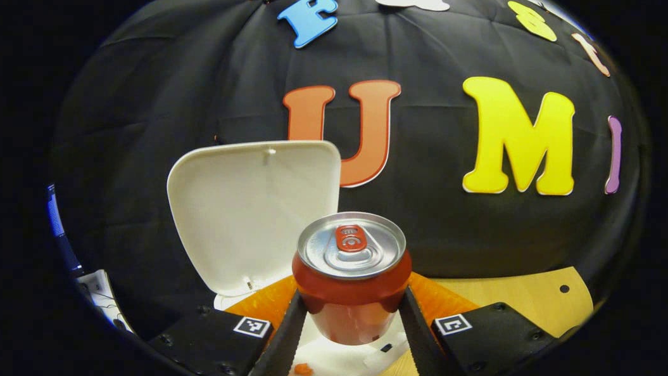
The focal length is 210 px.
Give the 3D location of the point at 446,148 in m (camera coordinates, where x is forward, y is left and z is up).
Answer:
(0.376, -0.239, 0.098)

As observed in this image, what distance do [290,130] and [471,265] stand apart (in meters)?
0.661

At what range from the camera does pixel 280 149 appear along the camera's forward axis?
19.1 cm

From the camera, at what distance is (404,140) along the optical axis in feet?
1.352

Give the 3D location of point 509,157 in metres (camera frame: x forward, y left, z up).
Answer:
(0.314, -0.379, 0.077)

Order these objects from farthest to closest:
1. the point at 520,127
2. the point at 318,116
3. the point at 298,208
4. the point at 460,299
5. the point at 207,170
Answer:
the point at 318,116 > the point at 520,127 > the point at 298,208 > the point at 207,170 > the point at 460,299

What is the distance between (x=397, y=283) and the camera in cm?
8.7

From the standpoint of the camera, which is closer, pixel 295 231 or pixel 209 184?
pixel 209 184

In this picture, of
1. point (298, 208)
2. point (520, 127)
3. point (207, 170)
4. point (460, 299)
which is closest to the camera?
point (460, 299)

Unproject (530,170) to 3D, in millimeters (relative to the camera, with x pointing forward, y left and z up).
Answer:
(294, -439, 45)

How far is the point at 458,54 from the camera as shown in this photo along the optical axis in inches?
12.52

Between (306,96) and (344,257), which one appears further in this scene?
(306,96)

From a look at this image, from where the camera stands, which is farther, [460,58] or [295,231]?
[460,58]

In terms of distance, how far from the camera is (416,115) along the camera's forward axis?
1.289 feet

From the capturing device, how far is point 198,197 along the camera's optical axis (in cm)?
14.8

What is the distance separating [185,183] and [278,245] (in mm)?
139

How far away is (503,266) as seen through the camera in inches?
15.26

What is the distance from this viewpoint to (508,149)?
12.21 inches

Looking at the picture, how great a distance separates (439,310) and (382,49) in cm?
59.3

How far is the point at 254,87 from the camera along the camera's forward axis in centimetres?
56.2

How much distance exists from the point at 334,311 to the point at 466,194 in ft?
1.358

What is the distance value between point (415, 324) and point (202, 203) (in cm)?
18.5

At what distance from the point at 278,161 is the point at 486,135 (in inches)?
16.23
